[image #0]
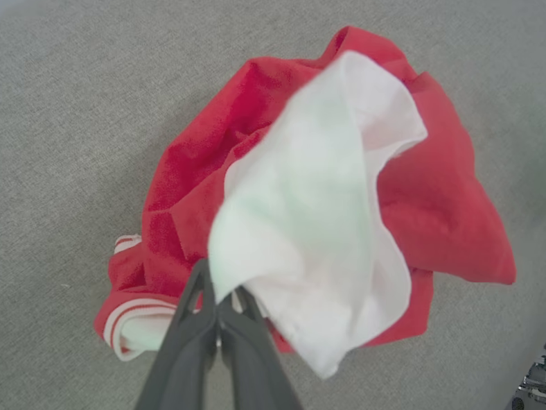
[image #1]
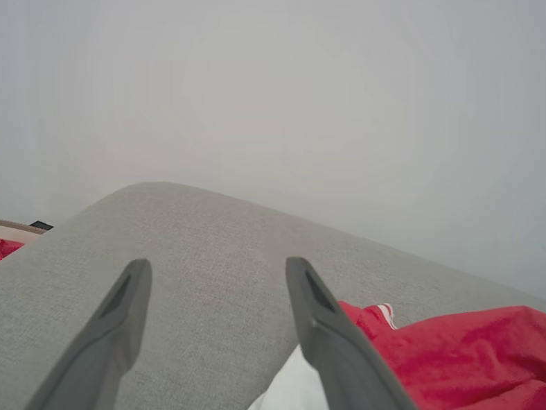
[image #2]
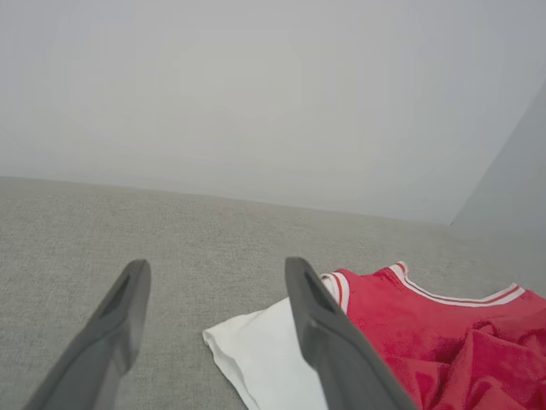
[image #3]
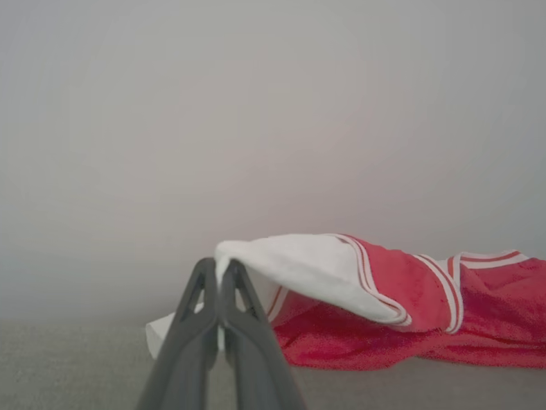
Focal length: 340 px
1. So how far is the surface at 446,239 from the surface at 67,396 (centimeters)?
Roughly 36.4 cm in a straight line.
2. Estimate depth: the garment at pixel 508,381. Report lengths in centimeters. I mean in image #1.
25.3 cm, roughly.
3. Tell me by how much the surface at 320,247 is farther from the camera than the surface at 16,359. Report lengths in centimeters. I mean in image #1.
That's about 21.6 cm.
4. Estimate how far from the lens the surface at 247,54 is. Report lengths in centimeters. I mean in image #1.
It's roughly 57.8 cm from the lens.
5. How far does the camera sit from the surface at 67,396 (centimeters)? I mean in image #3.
Maybe 17.0 cm.
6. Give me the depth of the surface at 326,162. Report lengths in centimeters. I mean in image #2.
Close to 65.9 cm.
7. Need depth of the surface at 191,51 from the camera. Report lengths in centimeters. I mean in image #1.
It's roughly 58.5 cm from the lens.
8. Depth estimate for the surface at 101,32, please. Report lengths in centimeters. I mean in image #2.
About 42.7 cm.
